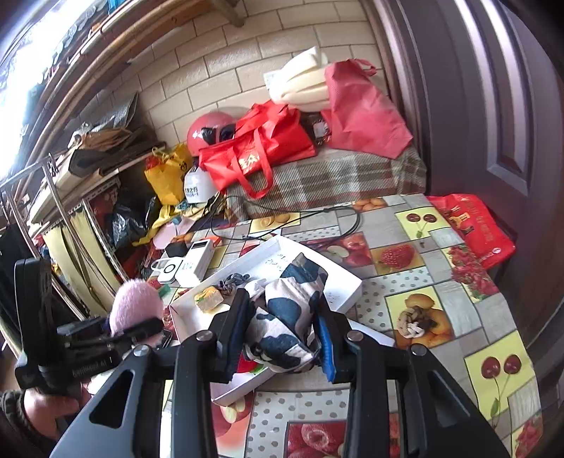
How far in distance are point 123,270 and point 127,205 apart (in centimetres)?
35.9

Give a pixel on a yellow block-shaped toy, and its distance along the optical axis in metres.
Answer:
[208, 298], 0.377 metres

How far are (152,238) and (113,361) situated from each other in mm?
1076

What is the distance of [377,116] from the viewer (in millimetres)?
536

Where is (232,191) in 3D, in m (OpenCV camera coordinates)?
(-0.178, -0.172, 0.774)

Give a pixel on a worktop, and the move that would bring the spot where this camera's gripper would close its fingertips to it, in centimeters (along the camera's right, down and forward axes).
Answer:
(455, 282), offset (31.8, 4.3, 16.6)

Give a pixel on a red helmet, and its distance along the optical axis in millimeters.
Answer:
[208,130], 746 millimeters

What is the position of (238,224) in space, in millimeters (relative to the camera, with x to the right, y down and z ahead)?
(-138, -47, 698)

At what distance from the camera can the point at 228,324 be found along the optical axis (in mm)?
80

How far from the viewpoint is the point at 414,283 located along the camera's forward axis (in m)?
0.336

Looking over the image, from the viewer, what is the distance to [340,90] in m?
0.523

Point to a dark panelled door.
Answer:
[494,106]

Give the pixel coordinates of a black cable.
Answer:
[324, 210]

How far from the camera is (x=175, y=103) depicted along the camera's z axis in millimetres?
863

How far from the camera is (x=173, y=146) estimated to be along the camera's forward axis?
1.002 meters

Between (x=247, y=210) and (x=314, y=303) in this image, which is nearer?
(x=314, y=303)

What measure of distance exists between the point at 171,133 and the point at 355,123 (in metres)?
0.929

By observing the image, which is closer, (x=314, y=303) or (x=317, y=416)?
(x=314, y=303)

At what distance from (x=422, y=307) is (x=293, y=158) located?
1.963 ft

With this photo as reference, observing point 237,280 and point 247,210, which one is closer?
point 237,280

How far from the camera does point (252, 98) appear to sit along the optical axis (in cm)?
84.6

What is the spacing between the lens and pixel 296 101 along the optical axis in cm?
65.8
